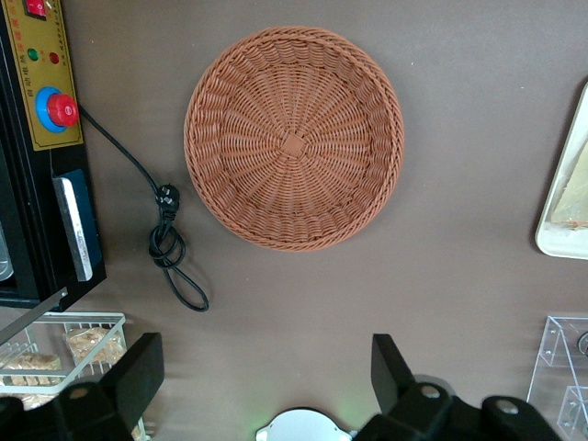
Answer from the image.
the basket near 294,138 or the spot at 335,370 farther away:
the spot at 335,370
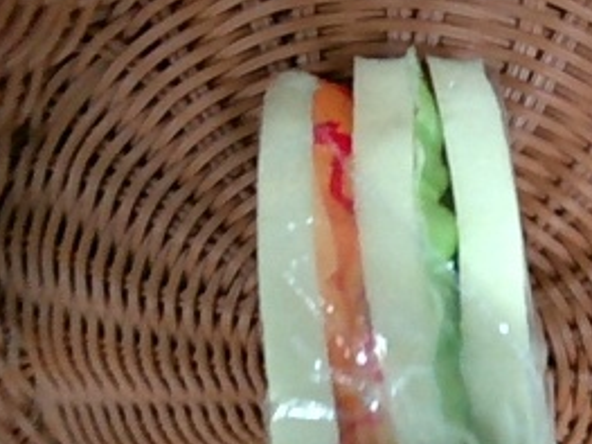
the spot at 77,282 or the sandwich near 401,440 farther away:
the spot at 77,282
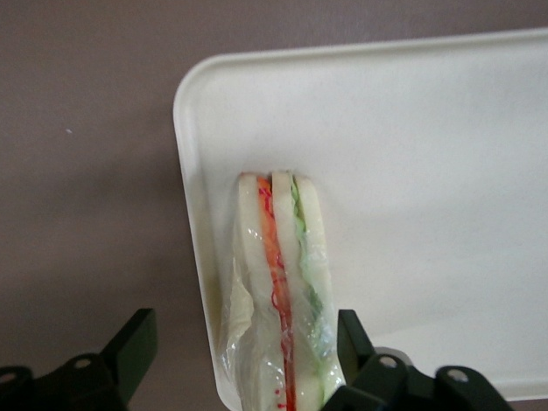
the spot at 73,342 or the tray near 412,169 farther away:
the spot at 73,342
